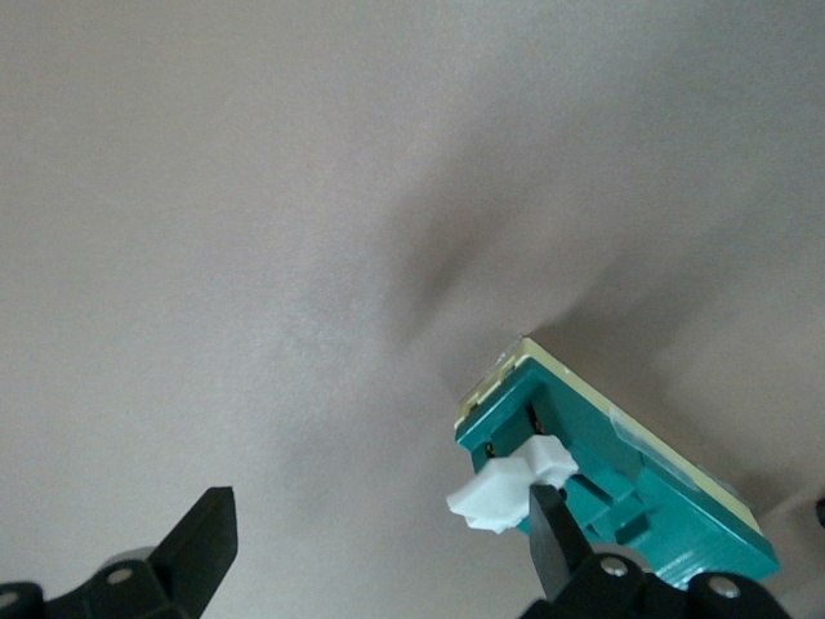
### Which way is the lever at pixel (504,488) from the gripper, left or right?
right

